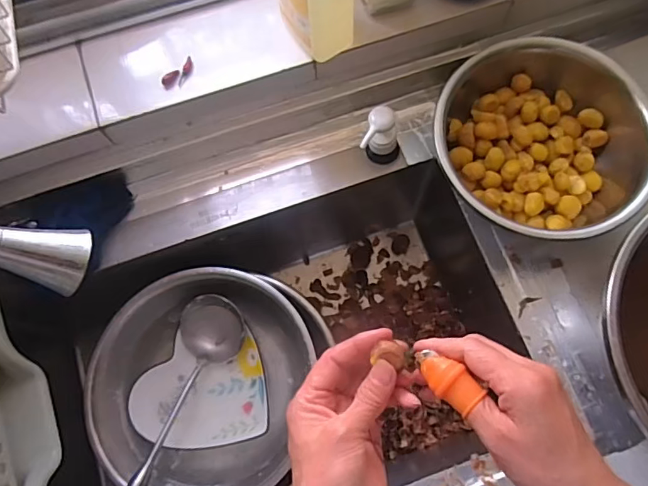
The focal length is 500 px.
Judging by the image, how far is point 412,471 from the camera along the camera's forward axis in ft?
2.239

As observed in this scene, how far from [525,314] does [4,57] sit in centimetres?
56.9

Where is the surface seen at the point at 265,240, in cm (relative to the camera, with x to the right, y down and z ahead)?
(-9.5, -0.4, 82.6)

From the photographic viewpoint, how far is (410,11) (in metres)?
0.584

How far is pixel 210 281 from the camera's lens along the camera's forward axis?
26.21 inches

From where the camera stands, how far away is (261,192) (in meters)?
0.647

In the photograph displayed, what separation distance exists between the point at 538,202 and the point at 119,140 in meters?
0.494

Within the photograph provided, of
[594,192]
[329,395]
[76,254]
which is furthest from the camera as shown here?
[594,192]

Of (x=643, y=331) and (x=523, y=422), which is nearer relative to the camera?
(x=523, y=422)

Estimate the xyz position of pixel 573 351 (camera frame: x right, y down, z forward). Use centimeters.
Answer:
(28.7, 12.4, 56.1)

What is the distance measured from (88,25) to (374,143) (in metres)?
0.359

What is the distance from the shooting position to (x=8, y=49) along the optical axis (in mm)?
421

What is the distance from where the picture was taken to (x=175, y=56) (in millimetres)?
630

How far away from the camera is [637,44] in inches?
27.33

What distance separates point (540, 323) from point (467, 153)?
0.714 ft

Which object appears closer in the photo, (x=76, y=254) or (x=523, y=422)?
(x=523, y=422)

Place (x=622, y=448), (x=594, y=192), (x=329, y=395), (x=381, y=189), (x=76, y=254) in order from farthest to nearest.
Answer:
(x=381, y=189)
(x=594, y=192)
(x=622, y=448)
(x=76, y=254)
(x=329, y=395)

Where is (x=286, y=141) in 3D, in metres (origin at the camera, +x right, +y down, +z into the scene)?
(-0.048, -0.135, 0.667)

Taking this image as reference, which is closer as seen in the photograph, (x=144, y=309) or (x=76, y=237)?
(x=76, y=237)

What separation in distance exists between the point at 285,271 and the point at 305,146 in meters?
0.239

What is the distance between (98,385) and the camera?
0.639 meters

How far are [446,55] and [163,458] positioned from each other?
2.072 feet

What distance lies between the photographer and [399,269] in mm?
809
